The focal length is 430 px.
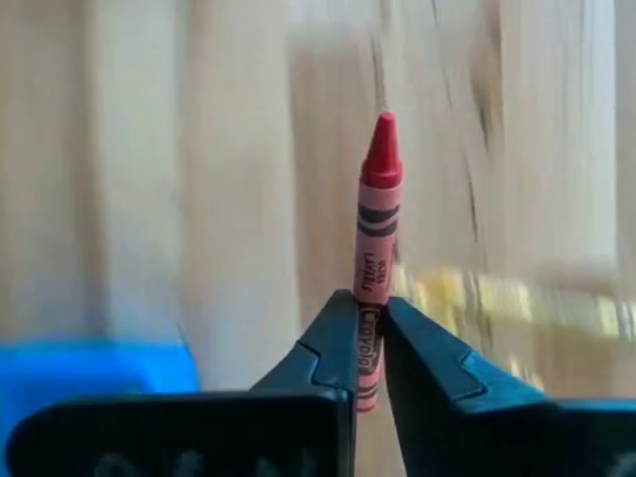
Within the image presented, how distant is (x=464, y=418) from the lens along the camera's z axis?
5.5 centimetres

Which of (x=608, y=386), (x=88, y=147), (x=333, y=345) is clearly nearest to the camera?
(x=333, y=345)

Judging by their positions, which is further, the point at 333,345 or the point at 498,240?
the point at 498,240

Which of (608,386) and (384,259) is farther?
(608,386)

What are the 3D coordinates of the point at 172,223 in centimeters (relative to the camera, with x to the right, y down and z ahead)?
(-6.5, -0.7, 19.5)

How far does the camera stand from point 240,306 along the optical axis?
0.19m

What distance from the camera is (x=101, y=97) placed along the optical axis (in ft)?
0.65

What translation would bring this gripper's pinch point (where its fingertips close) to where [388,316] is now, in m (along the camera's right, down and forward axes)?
(-0.001, -0.002, -0.016)

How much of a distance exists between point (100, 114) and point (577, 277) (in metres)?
0.22

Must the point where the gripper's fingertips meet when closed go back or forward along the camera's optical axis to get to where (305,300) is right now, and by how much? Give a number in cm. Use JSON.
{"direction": "forward", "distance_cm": 8.0}

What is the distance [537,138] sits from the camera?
0.17 m

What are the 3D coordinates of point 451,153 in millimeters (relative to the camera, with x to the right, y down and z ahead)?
(56, -36, 177)

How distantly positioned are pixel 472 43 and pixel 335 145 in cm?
7.0

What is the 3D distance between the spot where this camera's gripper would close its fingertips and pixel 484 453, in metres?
0.06

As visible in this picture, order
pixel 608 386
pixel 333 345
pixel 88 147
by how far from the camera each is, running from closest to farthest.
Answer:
pixel 333 345, pixel 608 386, pixel 88 147

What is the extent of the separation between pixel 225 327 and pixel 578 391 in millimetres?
154

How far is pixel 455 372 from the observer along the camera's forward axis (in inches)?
2.60

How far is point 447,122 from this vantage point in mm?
176

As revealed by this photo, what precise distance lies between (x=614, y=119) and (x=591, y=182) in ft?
0.09

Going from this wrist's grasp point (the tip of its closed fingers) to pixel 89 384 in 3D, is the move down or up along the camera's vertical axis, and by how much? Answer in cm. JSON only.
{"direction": "down", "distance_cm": 4.3}

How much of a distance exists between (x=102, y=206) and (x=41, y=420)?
0.18m

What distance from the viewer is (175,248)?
7.71 inches

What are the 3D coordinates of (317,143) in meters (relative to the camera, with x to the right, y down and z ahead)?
(0.000, -0.041, 0.185)

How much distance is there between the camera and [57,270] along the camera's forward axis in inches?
8.04

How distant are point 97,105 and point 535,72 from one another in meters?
0.19

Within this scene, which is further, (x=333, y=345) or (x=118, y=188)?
(x=118, y=188)

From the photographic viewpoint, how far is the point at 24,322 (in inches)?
8.18
